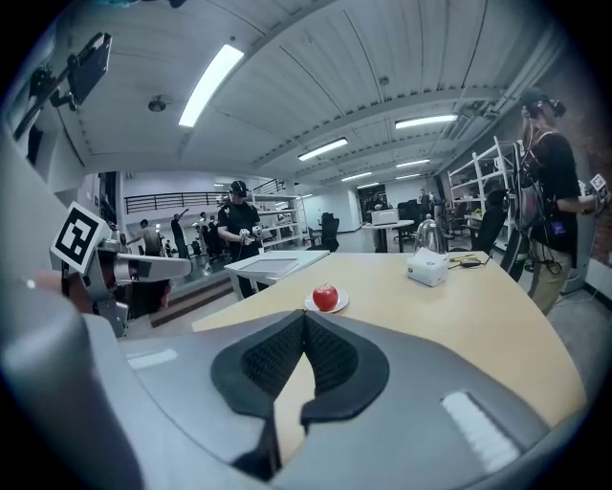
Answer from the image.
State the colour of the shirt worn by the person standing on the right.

The shirt is black.

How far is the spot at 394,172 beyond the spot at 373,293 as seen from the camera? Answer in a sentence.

The depth of the spot at 394,172 minus the depth of the spot at 373,293 comes out to 164.6 inches.

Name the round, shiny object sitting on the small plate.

It is an apple.

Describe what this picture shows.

A gripper's dark jaws point toward a table holding a red apple on a white plate, in a large indoor workspace with people, shelves and office chairs in the background.

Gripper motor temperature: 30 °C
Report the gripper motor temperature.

The gripper motor temperature is 30 °C.

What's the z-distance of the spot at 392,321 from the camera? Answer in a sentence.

The spot at 392,321 has a depth from the camera of 12.5 inches.

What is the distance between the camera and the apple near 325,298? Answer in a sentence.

As far as I can tell, the apple near 325,298 is 15.8 inches from the camera.

